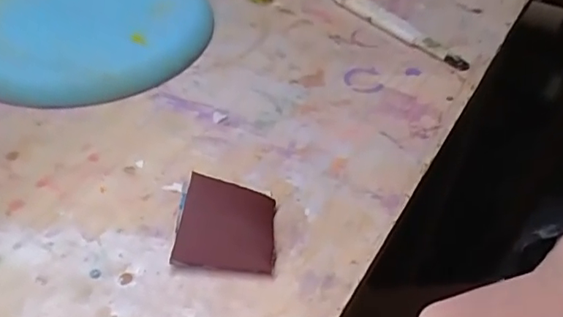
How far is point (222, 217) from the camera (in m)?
0.263
